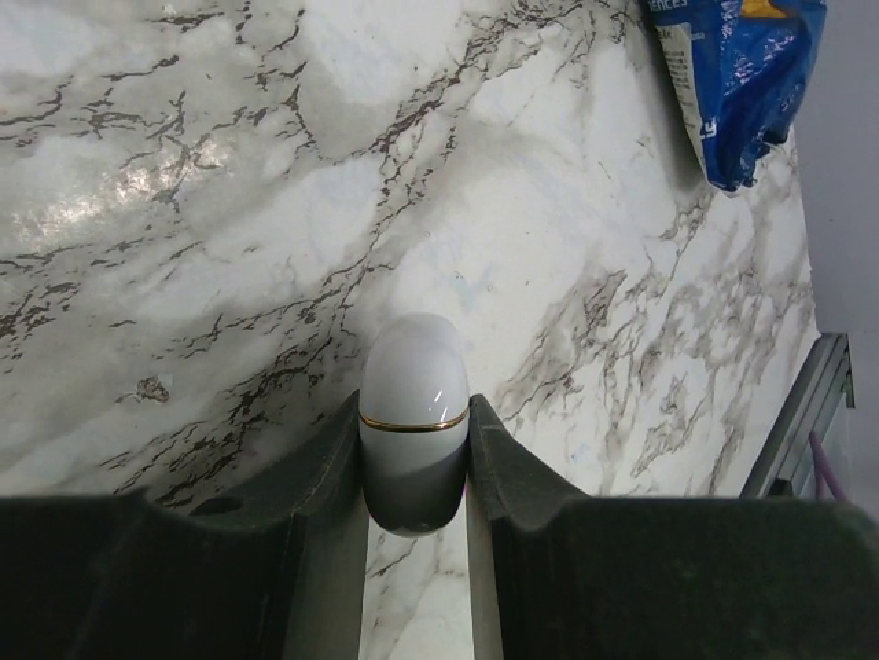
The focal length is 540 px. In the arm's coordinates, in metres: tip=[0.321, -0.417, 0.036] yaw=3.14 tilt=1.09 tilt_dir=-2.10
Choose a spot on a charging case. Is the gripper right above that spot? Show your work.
Charging case: at (412, 413)
Spot straight below the gripper: (382, 399)
Offset right in the image ≈ -0.027 m (as if seen from straight overhead; perspective puts the point's pixel right of the landing spot)
Offset up in the image ≈ 0.003 m
Image right, in the arm's axes = (cos(yaw), sin(yaw)) = (cos(3.14), sin(3.14)) = (-1.000, 0.002)
Image up, in the arm's axes = (-sin(yaw), cos(yaw)) = (-0.002, -1.000)
Move = offset right × image right + offset up × image up = -0.027 × (-1.000, 0.002) + 0.003 × (-0.002, -1.000) = (0.027, -0.003) m
New position = tip + move = (0.321, -0.417) + (0.027, -0.003) = (0.348, -0.420) m
Length of the move = √(0.027² + (-0.003)²) = 0.027 m
Lined up (within 0.02 m)? 0.027 ≥ 0.02, so no
